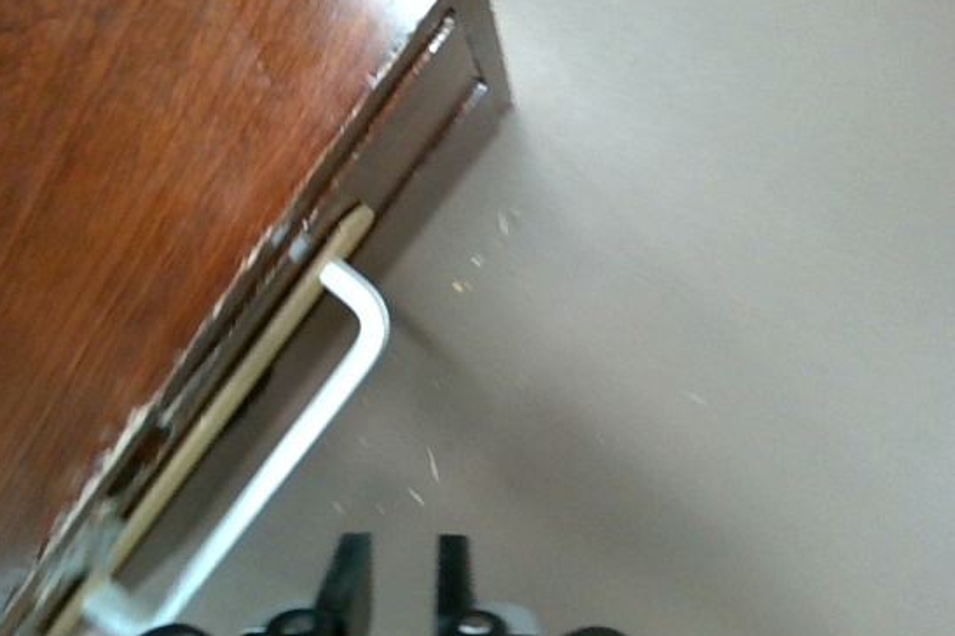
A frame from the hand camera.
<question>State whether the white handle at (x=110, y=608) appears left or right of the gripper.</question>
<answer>left</answer>
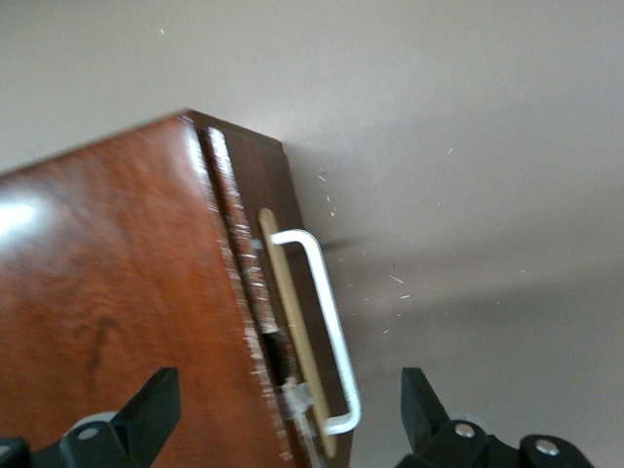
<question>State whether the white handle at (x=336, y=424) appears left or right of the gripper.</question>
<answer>right</answer>
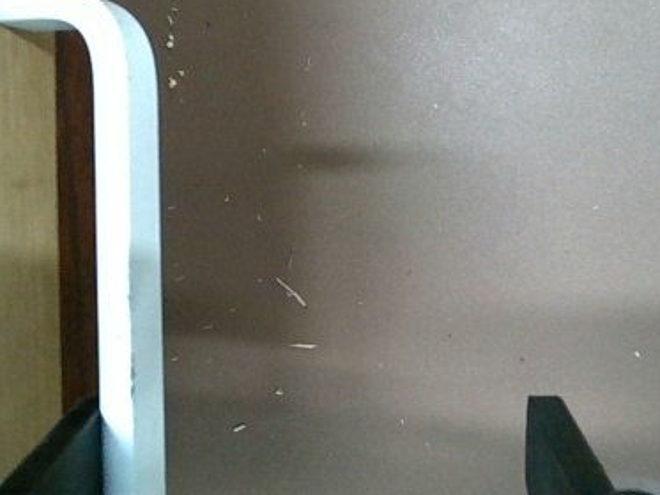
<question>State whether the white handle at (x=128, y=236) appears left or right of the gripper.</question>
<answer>left</answer>
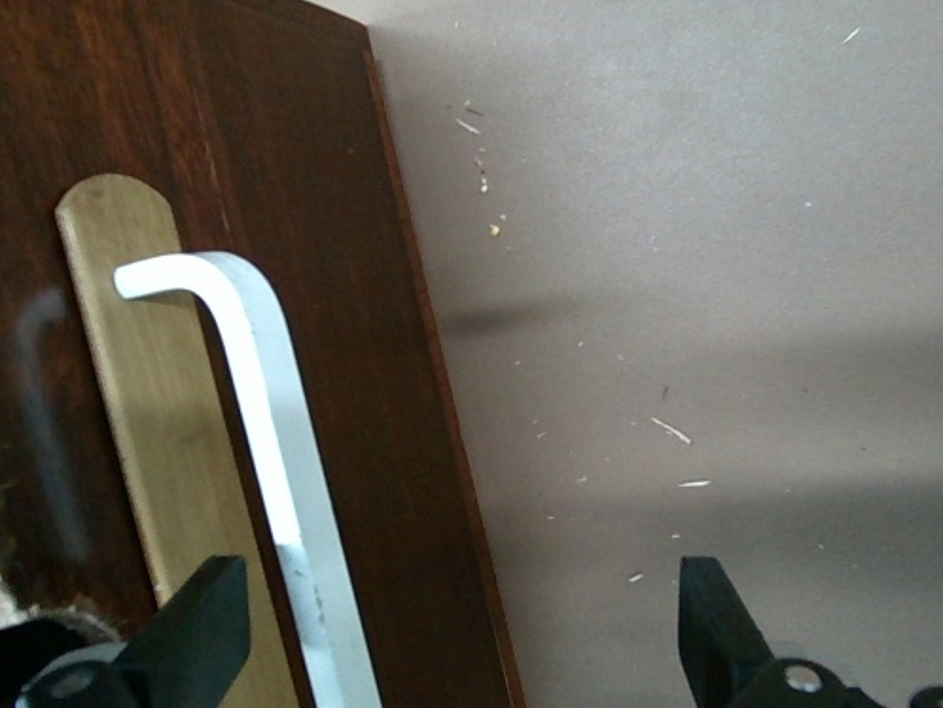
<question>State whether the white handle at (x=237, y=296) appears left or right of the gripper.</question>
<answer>left</answer>
